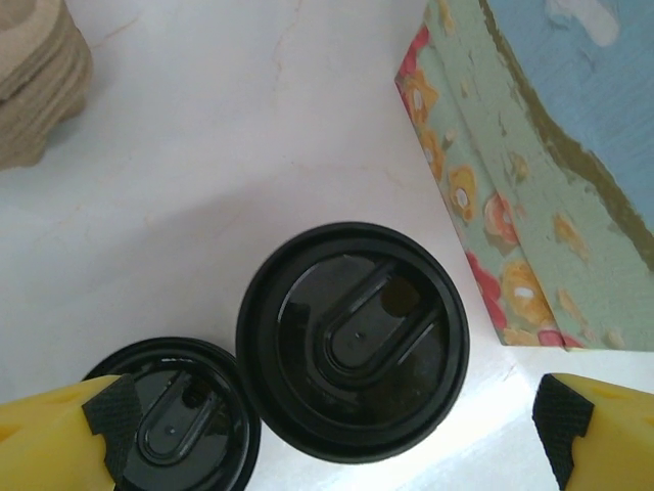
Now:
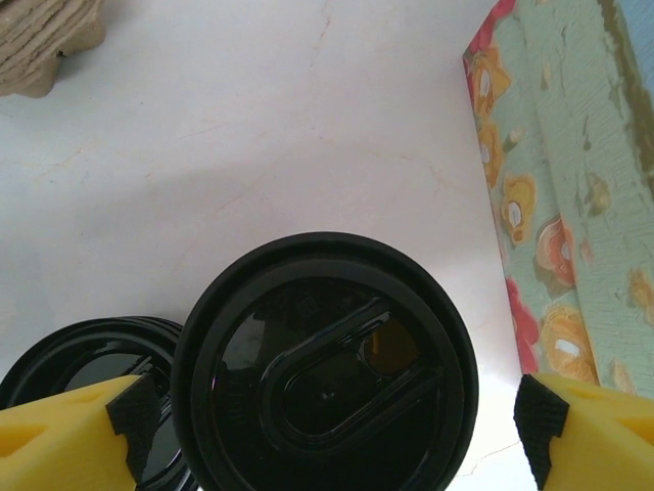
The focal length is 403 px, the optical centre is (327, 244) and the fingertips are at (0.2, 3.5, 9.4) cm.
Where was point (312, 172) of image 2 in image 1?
[290, 192]
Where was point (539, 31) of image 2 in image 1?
[452, 55]
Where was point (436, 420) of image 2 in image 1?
[445, 340]
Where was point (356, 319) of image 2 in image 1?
[369, 280]
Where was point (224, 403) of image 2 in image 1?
[288, 357]
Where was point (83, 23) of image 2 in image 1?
[77, 95]
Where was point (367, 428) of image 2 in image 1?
[398, 354]
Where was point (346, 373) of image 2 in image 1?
[374, 320]
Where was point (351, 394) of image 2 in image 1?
[378, 335]
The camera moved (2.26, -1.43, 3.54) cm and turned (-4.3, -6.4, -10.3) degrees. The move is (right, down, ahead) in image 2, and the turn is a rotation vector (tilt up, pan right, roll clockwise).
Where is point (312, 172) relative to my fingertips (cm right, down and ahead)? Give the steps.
Match in image 1: (290, 192)
Lens distortion: small
Without the rotation = (290, 192) rotated by (4.3, 6.4, 10.3) degrees = (347, 159)
Disparity in x = 347 - 312 = 35 px
Pixels from centre = 347 - 327 = 20 px
Depth = (focal length * move right - pixels from centre * move ahead) / disparity = (403 * 2.26 - 20 * 3.54) / 35 = (910.78 - 70.8) / 35 = 839.98 / 35 = 24.0 cm
Right of the camera = (x - centre x) * depth / focal length = (312 - 327) * 24.0 / 403 = -0.9 cm
Down from the camera = (y - centre y) * depth / focal length = (172 - 244) * 24.0 / 403 = -4.3 cm
From the fingertips = (right, down, depth) - fingertips = (-0.9, -4.3, 24.0) - (0.2, 3.5, 9.4) = (-1.1, -7.8, 14.6) cm
Between the fingers? no
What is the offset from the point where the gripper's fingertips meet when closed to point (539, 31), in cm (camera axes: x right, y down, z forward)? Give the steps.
Match in image 1: (452, 55)
Lens distortion: small
Without the rotation = (452, 55) rotated by (4.3, 6.4, 10.3) degrees = (547, 39)
Disparity in x = 547 - 539 = 8 px, too small to triangulate
Depth: about 16.6 cm
Right of the camera = (x - centre x) * depth / focal length = (539 - 327) * 16.6 / 403 = 8.7 cm
Down from the camera = (y - centre y) * depth / focal length = (31 - 244) * 16.6 / 403 = -8.8 cm
From the fingertips = (right, down, depth) - fingertips = (8.7, -8.8, 16.6) - (0.2, 3.5, 9.4) = (8.5, -12.3, 7.2) cm
Between the fingers? no
